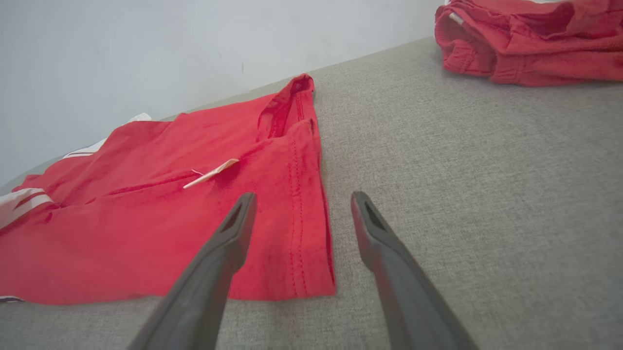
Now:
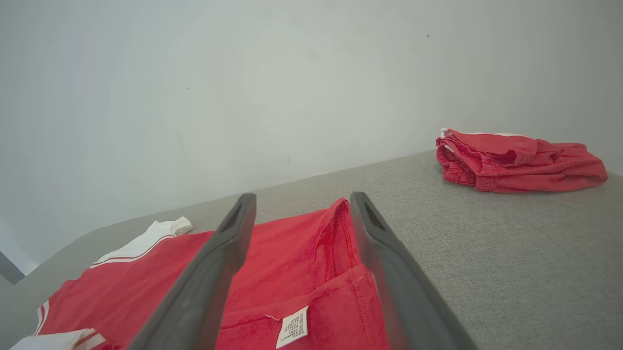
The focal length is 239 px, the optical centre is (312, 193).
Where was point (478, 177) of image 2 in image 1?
[500, 57]
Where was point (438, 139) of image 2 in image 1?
[439, 8]
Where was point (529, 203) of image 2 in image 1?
[575, 100]
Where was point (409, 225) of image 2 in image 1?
[384, 142]
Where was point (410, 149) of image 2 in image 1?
[400, 44]
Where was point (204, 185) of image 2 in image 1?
[141, 108]
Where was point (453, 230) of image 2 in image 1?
[454, 147]
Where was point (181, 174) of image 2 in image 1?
[108, 95]
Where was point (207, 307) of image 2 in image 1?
on the gripper
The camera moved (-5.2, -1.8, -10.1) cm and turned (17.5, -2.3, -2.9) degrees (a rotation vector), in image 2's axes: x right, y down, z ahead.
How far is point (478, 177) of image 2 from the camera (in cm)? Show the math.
Same point in image 1: (500, 57)
Lens distortion: too large to triangulate
Depth by eye ≈ 28.3 cm
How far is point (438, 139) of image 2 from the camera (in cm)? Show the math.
Same point in image 1: (439, 8)
Lens distortion: too large to triangulate
Depth by eye ≈ 38.9 cm
